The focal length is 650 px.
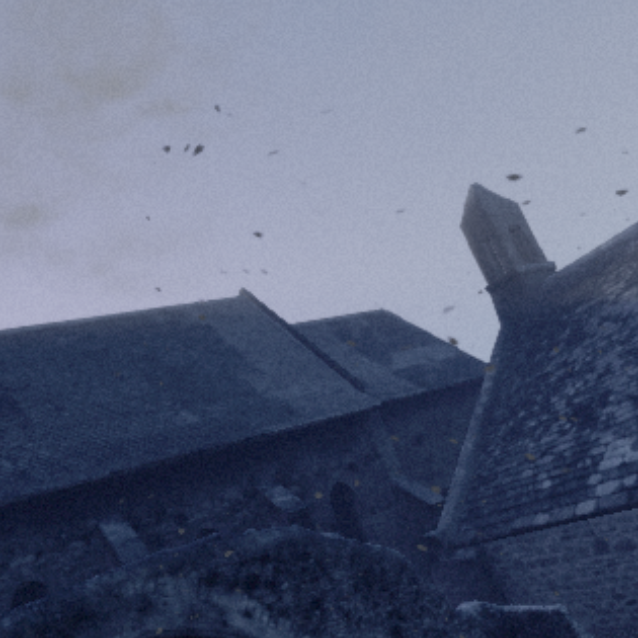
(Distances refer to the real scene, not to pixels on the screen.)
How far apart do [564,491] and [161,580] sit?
9.22 metres

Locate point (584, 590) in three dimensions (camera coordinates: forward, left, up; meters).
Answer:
(14.20, -5.64, -5.92)

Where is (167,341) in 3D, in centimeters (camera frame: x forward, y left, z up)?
(2069, 501, -81)

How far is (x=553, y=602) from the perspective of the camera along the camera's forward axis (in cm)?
1480

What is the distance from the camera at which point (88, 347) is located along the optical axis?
1941cm

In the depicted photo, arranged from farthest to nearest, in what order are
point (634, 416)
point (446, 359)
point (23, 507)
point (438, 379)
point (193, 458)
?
point (446, 359)
point (438, 379)
point (193, 458)
point (634, 416)
point (23, 507)

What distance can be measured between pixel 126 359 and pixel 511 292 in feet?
40.2

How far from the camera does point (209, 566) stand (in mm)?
10585

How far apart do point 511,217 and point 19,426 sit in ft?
54.3

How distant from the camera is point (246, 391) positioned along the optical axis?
1897 cm

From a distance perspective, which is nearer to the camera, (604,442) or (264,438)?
(604,442)

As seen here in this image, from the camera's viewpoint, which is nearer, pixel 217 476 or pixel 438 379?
pixel 217 476

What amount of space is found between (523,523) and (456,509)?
251cm

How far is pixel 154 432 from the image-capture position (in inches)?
643

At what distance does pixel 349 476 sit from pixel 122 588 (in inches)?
372

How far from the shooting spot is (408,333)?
25933 mm

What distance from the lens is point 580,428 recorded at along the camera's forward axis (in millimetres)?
15692

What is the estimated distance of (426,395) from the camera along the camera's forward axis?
21825 mm

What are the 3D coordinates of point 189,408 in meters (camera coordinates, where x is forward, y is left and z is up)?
(17.64, 3.67, -2.55)

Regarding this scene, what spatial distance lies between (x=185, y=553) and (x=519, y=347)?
1309 centimetres

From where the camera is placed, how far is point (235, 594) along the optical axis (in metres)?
10.6

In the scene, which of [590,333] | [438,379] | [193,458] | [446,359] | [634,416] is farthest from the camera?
[446,359]
